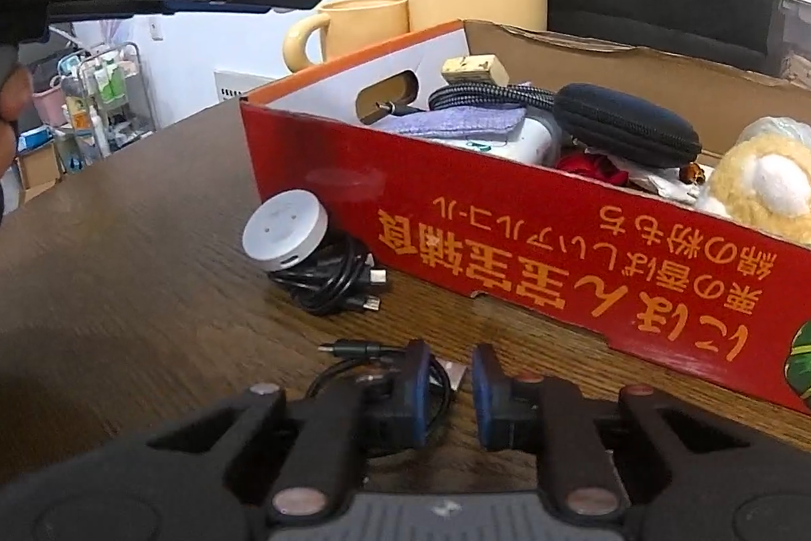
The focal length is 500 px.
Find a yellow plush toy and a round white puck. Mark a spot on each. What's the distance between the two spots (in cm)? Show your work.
Yellow plush toy: pixel (772, 185), depth: about 14.9 cm
Round white puck: pixel (288, 227), depth: about 21.2 cm
Gap in the image plane: about 18.6 cm
Depth gap = 21.2 - 14.9 = 6.3 cm
Total distance = sqrt(gap in the image plane^2 + depth gap^2) = sqrt(18.6^2 + 6.3^2) = 19.6 cm
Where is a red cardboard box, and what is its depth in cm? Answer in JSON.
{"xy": [698, 293], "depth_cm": 14.9}
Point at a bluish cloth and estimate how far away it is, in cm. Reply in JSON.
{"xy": [467, 121], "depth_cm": 24.2}
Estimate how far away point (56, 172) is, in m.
1.624
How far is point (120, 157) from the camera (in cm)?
36.9
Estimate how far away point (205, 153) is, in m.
0.356
